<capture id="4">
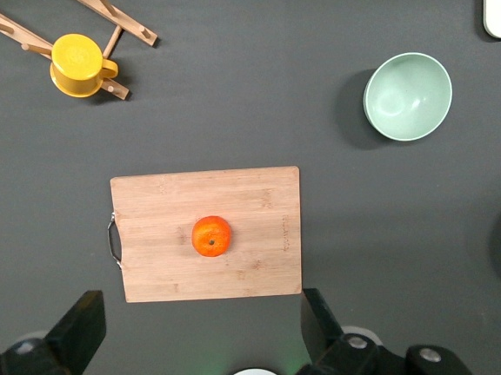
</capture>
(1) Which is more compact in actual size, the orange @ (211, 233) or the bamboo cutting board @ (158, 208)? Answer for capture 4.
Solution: the orange
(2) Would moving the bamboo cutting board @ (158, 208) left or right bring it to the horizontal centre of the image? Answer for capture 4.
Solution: right
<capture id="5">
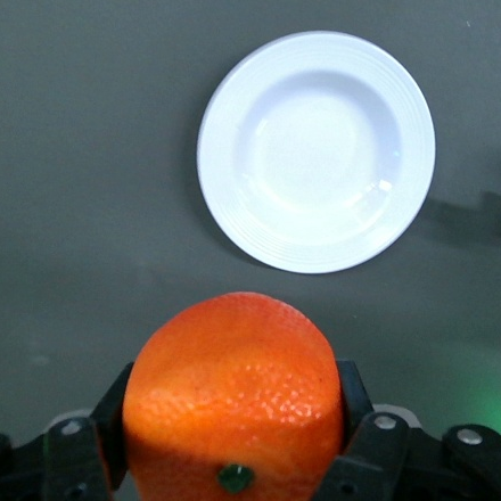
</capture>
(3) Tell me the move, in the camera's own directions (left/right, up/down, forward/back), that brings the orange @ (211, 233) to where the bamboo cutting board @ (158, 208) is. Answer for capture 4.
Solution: 3.9 in left, 1.4 in up, 2.0 in forward
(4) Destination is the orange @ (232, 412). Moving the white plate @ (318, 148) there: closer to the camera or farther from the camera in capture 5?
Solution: closer
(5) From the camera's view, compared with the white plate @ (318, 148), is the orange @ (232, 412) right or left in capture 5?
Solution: left
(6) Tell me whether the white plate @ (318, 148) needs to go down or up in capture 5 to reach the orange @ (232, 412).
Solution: down
